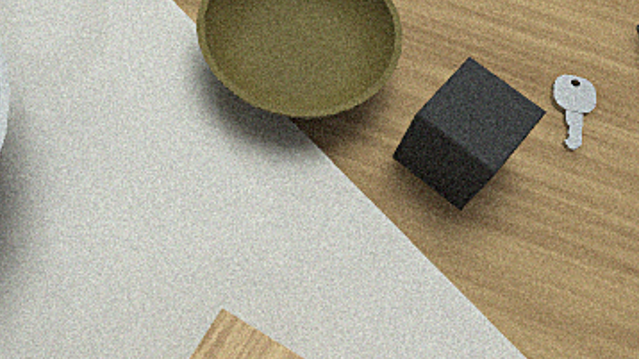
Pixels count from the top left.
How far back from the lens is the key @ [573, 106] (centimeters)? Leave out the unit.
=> 26.9
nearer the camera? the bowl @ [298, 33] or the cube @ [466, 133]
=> cube
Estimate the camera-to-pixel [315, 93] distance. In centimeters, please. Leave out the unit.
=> 25.0
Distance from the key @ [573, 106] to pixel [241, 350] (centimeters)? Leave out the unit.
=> 18.5
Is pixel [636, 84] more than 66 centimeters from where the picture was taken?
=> No.
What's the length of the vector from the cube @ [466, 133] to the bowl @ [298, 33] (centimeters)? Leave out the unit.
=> 8.9
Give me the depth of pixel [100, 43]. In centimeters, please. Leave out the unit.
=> 25.1
